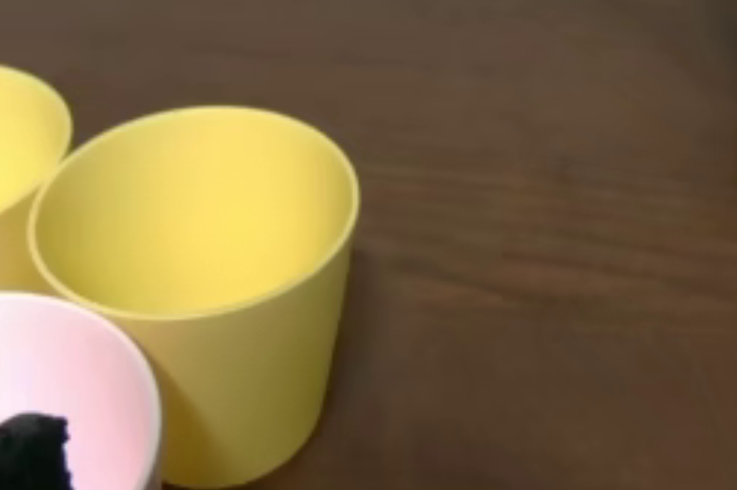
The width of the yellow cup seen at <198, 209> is 6.3cm.
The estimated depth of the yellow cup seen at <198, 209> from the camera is 27.4cm.
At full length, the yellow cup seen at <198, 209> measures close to 9.5cm.
